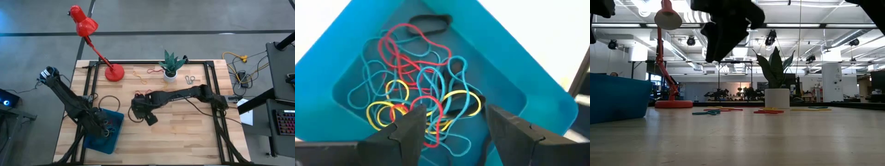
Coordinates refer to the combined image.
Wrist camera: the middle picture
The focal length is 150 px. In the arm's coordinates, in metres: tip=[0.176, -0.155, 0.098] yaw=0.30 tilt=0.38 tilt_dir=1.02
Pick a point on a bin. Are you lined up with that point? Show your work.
Bin: pixel (544, 98)
Where the gripper would land: (436, 95)
Gap right in the image ≈ 0.150 m
Gap up in the image ≈ -0.011 m
Image right, in the arm's axes = (cos(yaw), sin(yaw)) = (cos(0.30), sin(0.30)) = (0.955, 0.296)
Image up, in the arm's axes = (-sin(yaw), cos(yaw)) = (-0.296, 0.955)
Move = gap right * image right + gap up * image up = 0.150 * (0.955, 0.296) + (-0.011) * (-0.296, 0.955) = (0.147, 0.034) m
Goal = tip + move = (0.176, -0.155) + (0.147, 0.034) = (0.323, -0.121) m
Length of the move = sqrt(0.147^2 + 0.034^2) = 0.151 m
Lined up (within 0.02 m)? 0.151 >= 0.02, so no
